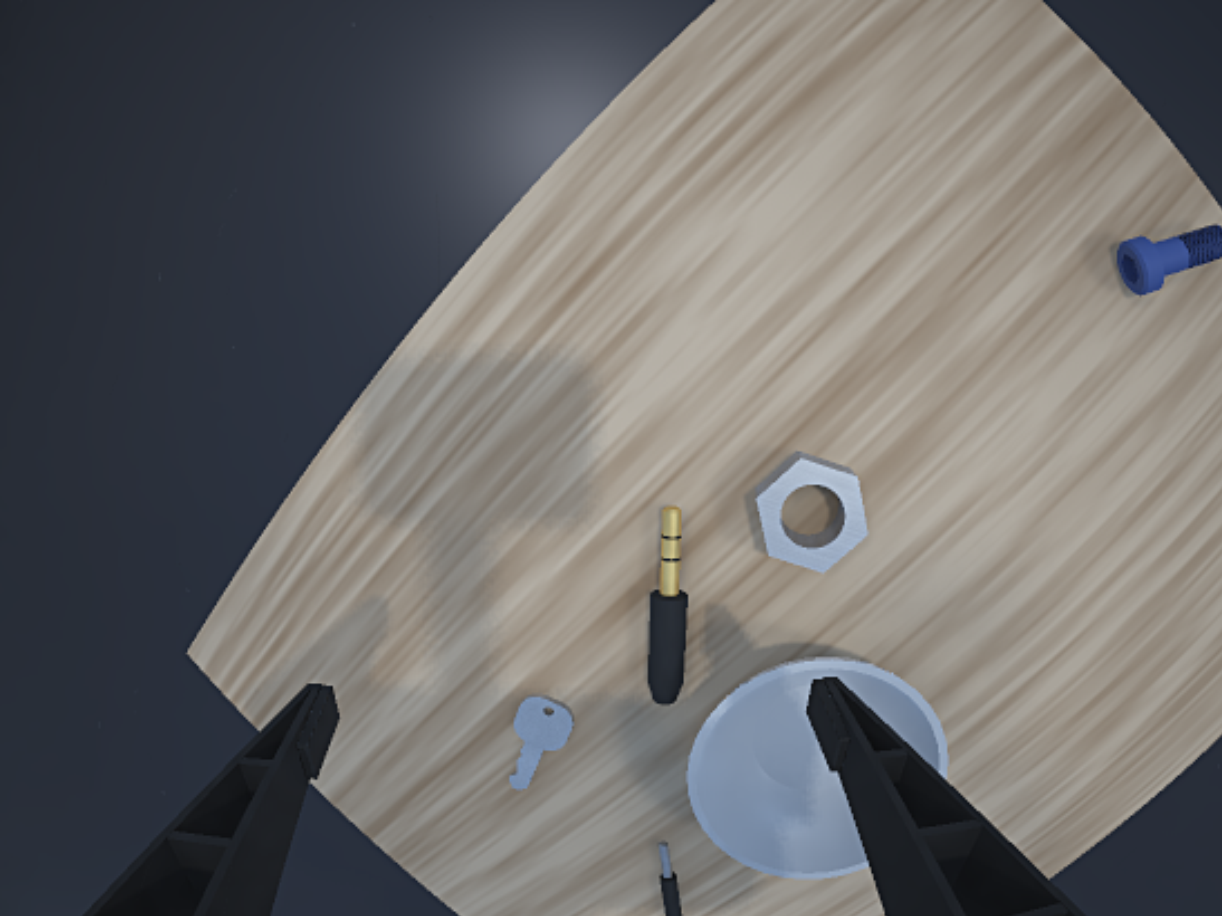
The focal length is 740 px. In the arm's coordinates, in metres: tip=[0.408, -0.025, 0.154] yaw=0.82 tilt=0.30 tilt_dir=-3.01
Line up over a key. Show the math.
Key: pixel (539, 733)
Where the gripper would land: (649, 544)
Offset right in the picture ≈ -0.039 m
Offset up in the picture ≈ -0.076 m
Picture right, in the arm's axes = (cos(yaw), sin(yaw)) = (cos(0.82), sin(0.82)) = (0.682, 0.731)
Picture up, in the arm's axes = (-sin(yaw), cos(yaw)) = (-0.731, 0.682)
Move = offset right · picture right + offset up · picture up = -0.039 · (0.682, 0.731) + (-0.076) · (-0.731, 0.682) = (0.029, -0.080) m
New position = tip + move = (0.408, -0.025) + (0.029, -0.080) = (0.437, -0.105) m
Distance to move = √(0.029² + (-0.080)²) = 0.085 m
Lined up already (within 0.02 m)? 0.085 ≥ 0.02, so no
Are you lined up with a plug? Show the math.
Plug: pixel (669, 617)
Where the gripper would land: (649, 544)
Offset right in the picture ≈ 0.008 m
Offset up in the picture ≈ -0.021 m
Picture right, in the arm's axes = (cos(yaw), sin(yaw)) = (cos(0.82), sin(0.82)) = (0.682, 0.731)
Picture up, in the arm's axes = (-sin(yaw), cos(yaw)) = (-0.731, 0.682)
Move = offset right · picture right + offset up · picture up = 0.008 · (0.682, 0.731) + (-0.021) · (-0.731, 0.682) = (0.021, -0.008) m
New position = tip + move = (0.408, -0.025) + (0.021, -0.008) = (0.429, -0.033) m
Distance to move = √(0.021² + (-0.008)²) = 0.022 m
Lined up (within 0.02 m)? 0.022 ≥ 0.02, so no
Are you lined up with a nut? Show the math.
Nut: pixel (827, 539)
Where the gripper would land: (649, 544)
Offset right in the picture ≈ 0.059 m
Offset up in the picture ≈ 0.009 m
Picture right, in the arm's axes = (cos(yaw), sin(yaw)) = (cos(0.82), sin(0.82)) = (0.682, 0.731)
Picture up, in the arm's axes = (-sin(yaw), cos(yaw)) = (-0.731, 0.682)
Move = offset right · picture right + offset up · picture up = 0.059 · (0.682, 0.731) + 0.009 · (-0.731, 0.682) = (0.034, 0.049) m
New position = tip + move = (0.408, -0.025) + (0.034, 0.049) = (0.442, 0.024) m
Distance to move = √(0.034² + 0.049²) = 0.060 m
Lined up (within 0.02 m)? 0.060 ≥ 0.02, so no
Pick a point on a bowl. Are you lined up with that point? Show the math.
Bowl: pixel (785, 774)
Where the gripper would land: (649, 544)
Offset right in the picture ≈ 0.054 m
Offset up in the picture ≈ -0.084 m
Picture right, in the arm's axes = (cos(yaw), sin(yaw)) = (cos(0.82), sin(0.82)) = (0.682, 0.731)
Picture up, in the arm's axes = (-sin(yaw), cos(yaw)) = (-0.731, 0.682)
Move = offset right · picture right + offset up · picture up = 0.054 · (0.682, 0.731) + (-0.084) · (-0.731, 0.682) = (0.098, -0.018) m
New position = tip + move = (0.408, -0.025) + (0.098, -0.018) = (0.506, -0.043) m
Distance to move = √(0.098² + (-0.018)²) = 0.100 m
Lined up (within 0.02 m)? 0.100 ≥ 0.02, so no
